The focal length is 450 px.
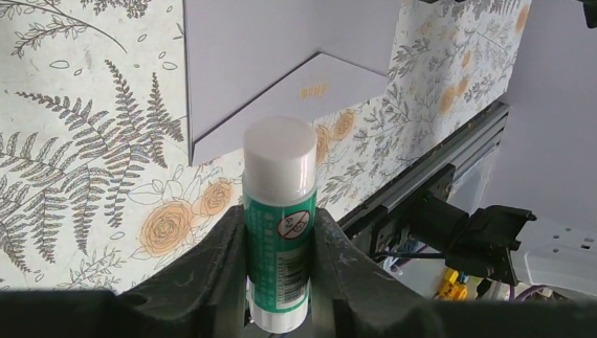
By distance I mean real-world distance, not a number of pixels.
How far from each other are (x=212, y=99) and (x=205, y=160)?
42 millimetres

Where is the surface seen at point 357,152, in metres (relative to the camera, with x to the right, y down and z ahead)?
(0.058, -0.017, 0.449)

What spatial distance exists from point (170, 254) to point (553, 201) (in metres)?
0.747

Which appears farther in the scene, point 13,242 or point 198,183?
point 198,183

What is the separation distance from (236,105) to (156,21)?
0.267 ft

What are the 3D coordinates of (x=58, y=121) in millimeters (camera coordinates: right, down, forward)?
(-116, -23, 212)

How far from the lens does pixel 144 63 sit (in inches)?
9.23

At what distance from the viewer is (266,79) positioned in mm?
306

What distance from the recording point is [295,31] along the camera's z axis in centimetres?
30.9

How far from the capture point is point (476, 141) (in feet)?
2.382

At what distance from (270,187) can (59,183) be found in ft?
0.540

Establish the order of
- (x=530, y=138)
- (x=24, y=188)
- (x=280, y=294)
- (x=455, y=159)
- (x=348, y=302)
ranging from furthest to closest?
(x=530, y=138) > (x=455, y=159) > (x=24, y=188) > (x=280, y=294) > (x=348, y=302)

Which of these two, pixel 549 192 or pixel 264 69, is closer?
pixel 264 69

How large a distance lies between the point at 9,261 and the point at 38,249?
0.045 ft

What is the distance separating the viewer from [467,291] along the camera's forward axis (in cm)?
95.7

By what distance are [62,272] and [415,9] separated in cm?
36.4

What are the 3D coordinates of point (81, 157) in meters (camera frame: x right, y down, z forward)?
(-0.113, -0.006, 0.228)

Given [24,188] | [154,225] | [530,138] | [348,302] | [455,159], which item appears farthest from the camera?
[530,138]

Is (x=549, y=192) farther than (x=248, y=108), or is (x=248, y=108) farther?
(x=549, y=192)

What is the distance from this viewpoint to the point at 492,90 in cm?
69.0

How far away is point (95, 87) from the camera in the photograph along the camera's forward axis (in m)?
0.220

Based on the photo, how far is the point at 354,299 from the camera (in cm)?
7.5

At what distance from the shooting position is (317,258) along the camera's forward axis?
11.3cm
